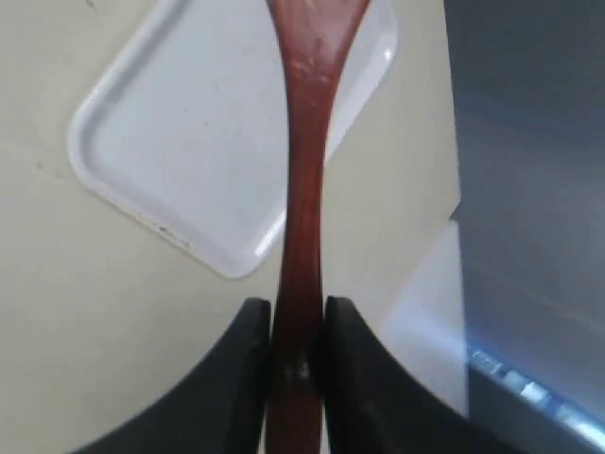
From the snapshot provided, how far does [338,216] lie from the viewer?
0.465 m

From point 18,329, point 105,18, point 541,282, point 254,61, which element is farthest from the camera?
point 541,282

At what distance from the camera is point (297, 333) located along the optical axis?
102 millimetres

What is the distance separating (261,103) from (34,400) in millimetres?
239

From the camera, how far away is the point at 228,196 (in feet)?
1.116

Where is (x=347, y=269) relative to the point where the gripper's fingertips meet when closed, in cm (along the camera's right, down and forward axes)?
(5.2, 3.7, 39.7)

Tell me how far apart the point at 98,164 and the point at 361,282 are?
0.369 meters

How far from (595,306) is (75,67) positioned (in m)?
1.350

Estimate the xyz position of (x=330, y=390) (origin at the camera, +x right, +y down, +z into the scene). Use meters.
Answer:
(0.006, 0.039, 0.101)

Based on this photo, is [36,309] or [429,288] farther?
[429,288]

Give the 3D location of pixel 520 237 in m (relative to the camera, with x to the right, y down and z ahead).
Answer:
(0.554, 0.078, 1.186)

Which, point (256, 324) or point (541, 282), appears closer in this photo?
point (256, 324)

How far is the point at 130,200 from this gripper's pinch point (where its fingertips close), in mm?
190

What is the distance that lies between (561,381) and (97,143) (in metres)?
1.932

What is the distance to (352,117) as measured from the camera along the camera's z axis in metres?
0.404

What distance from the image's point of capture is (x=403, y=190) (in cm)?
54.6

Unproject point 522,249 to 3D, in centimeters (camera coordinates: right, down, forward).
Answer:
(57.2, 10.9, 121.6)

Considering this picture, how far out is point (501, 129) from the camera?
3.048ft

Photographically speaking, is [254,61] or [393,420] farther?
[254,61]

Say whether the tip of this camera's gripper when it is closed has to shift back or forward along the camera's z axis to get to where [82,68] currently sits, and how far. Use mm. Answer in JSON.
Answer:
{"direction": "forward", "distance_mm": 117}

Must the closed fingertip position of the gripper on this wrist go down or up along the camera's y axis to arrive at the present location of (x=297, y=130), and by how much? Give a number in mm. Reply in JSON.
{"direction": "up", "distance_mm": 48}

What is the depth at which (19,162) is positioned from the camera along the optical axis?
23.2 centimetres

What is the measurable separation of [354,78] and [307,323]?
12.92 inches

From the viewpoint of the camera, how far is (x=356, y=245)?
51.3 centimetres

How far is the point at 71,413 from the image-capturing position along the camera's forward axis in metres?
0.313

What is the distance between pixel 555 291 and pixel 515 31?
829mm

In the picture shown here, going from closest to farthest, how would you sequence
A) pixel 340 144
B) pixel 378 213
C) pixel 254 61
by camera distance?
pixel 254 61 < pixel 340 144 < pixel 378 213
